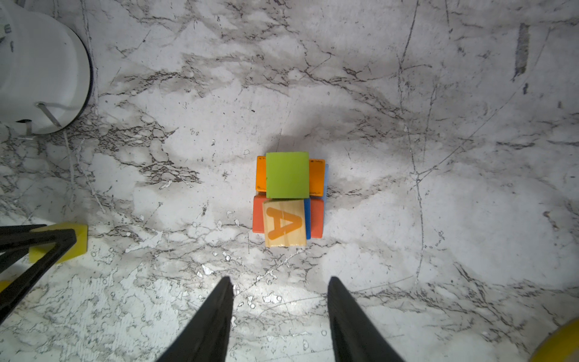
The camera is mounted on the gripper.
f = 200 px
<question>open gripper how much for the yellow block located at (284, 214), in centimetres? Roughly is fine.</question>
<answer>3 centimeters.</answer>
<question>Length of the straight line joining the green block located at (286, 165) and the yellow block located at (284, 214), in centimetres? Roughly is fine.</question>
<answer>3 centimeters.</answer>
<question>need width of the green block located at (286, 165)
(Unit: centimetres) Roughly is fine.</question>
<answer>3 centimeters.</answer>
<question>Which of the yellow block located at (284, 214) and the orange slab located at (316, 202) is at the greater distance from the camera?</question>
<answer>The orange slab.</answer>
